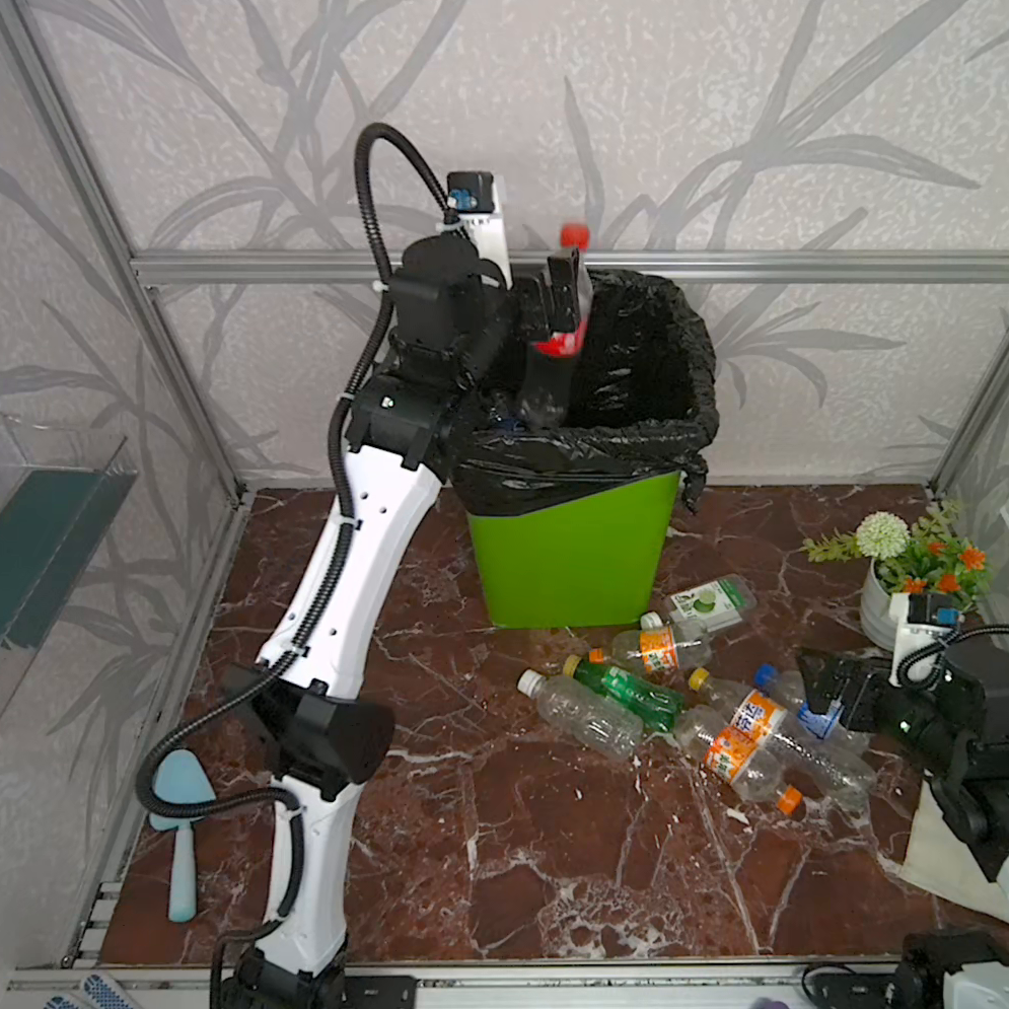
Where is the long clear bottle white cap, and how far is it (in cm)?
(569, 703), 91.9 cm
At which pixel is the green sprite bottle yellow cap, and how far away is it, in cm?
(657, 705), 91.5 cm
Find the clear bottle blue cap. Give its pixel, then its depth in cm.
(792, 729), 91.8 cm
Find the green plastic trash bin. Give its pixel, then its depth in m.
(594, 571), 0.997 m
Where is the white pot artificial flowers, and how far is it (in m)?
(927, 558), 0.957 m
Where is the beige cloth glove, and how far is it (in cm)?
(934, 850), 85.3 cm
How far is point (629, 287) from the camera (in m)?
0.938
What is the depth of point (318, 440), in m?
1.214
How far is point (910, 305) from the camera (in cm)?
104.7
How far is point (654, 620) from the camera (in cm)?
102.0
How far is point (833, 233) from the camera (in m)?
0.965
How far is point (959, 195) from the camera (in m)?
0.930
